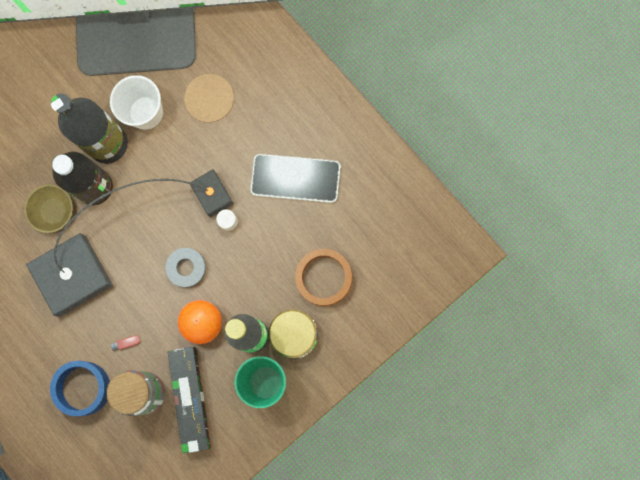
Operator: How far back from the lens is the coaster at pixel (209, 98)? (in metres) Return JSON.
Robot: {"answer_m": 2.12}
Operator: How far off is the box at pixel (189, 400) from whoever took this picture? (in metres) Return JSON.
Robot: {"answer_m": 2.02}
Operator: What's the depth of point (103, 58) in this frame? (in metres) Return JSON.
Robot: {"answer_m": 2.14}
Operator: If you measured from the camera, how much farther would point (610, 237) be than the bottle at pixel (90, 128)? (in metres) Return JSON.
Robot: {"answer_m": 0.96}
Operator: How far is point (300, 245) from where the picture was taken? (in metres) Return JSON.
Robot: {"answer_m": 2.08}
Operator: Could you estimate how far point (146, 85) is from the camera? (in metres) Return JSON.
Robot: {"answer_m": 2.07}
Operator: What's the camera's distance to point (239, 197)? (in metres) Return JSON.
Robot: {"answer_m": 2.10}
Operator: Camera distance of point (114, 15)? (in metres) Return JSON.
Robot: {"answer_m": 2.09}
